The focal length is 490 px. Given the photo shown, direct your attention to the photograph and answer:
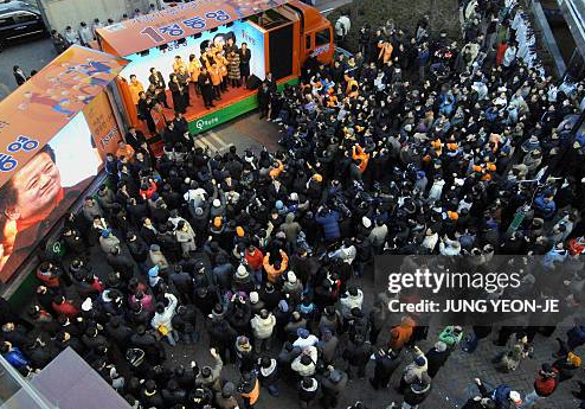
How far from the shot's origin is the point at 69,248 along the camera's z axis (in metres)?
10.7

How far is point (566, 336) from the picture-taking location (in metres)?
9.73

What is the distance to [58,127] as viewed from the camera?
10628 millimetres

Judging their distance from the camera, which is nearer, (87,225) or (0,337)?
(0,337)

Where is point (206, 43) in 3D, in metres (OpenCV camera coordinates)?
(-2.63, -4.94, 15.16)

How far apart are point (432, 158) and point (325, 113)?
3.21 m

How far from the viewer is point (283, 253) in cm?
948

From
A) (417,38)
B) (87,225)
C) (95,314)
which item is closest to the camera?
(95,314)

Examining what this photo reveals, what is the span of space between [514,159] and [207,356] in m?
9.98

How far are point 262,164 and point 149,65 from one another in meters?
5.36

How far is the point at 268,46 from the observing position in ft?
49.2

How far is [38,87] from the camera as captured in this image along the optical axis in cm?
1145

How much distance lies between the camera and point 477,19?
18.3 meters

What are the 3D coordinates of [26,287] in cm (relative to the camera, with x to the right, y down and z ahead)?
(-548, 171, 1032)

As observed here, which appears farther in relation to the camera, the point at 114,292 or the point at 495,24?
the point at 495,24

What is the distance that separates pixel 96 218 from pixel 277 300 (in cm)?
448

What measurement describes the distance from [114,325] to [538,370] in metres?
7.82

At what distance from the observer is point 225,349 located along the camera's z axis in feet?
29.5

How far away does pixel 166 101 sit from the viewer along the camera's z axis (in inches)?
566

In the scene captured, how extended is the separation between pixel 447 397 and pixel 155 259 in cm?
609

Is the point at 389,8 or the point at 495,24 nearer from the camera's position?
the point at 495,24

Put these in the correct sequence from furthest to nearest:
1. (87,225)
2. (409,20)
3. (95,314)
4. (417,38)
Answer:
(409,20)
(417,38)
(87,225)
(95,314)

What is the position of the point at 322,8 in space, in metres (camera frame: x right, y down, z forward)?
(1.36, -8.73, 21.90)
